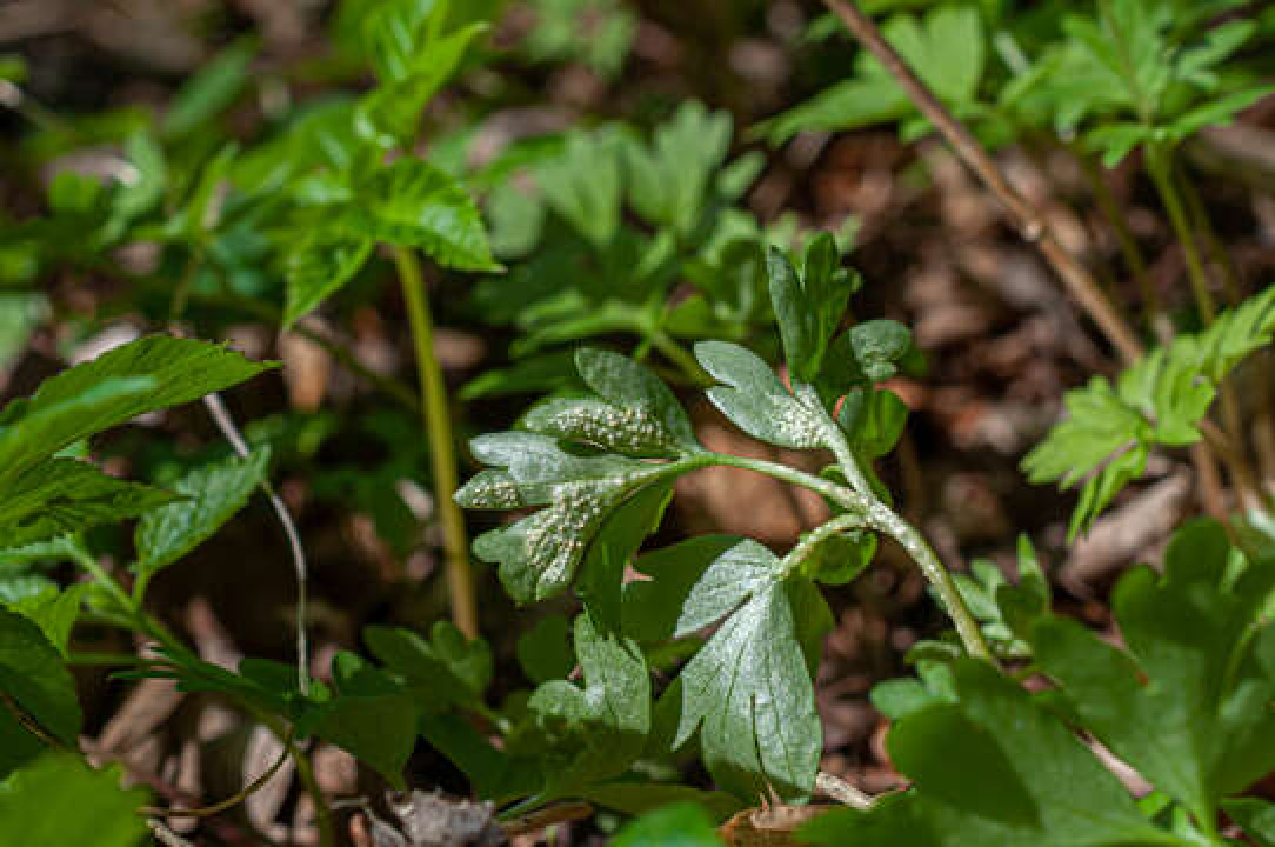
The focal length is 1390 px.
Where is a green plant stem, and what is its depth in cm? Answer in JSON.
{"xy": [436, 441], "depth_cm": 25.0}
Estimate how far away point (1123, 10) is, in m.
0.229
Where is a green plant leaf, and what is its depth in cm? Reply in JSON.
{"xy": [744, 667], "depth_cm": 16.2}
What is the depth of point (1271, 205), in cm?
32.1
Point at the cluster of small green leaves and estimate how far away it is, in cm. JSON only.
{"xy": [706, 575], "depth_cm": 16.6}
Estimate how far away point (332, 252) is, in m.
0.228
